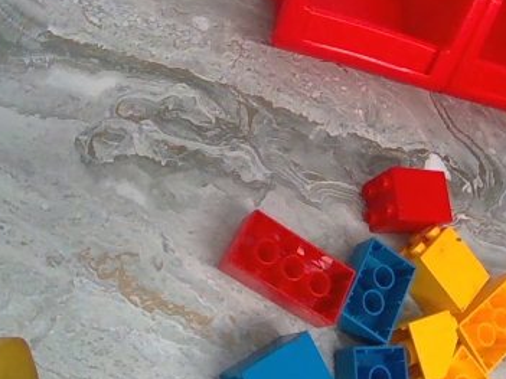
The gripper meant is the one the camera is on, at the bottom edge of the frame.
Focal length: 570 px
How far forward must the end effector still travel before its fingertips draw even with the red lego at 268,258?
16.7 cm

Say whether the arm needs to shift left or right to align with the red lego at 268,258.
left

